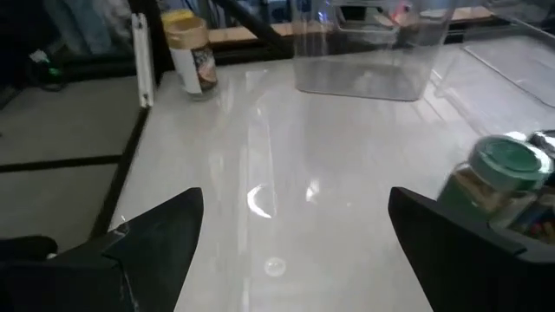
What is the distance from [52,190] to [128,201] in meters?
0.105

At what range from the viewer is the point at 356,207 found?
29.8 centimetres

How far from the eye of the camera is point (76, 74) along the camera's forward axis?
52.2cm

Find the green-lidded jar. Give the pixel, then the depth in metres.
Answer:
[502,169], 0.190 metres

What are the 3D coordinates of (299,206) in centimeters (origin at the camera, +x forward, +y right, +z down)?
(30.3, 2.6, 5.4)

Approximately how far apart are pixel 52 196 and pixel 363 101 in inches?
16.96

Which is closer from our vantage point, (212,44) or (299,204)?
(299,204)

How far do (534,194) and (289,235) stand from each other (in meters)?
0.195

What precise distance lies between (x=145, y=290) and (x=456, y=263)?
0.262 feet

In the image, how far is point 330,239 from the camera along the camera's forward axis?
0.274 meters

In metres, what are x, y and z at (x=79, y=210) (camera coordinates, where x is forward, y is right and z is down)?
(0.314, -0.220, 0.061)

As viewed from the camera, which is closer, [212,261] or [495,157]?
[495,157]

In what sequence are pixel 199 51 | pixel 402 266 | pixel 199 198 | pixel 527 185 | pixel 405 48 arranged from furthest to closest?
1. pixel 405 48
2. pixel 199 51
3. pixel 402 266
4. pixel 527 185
5. pixel 199 198

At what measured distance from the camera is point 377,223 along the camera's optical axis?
0.930 ft

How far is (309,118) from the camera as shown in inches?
16.10

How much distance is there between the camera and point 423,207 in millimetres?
87

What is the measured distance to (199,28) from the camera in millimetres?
392

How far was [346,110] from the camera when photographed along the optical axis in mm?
417
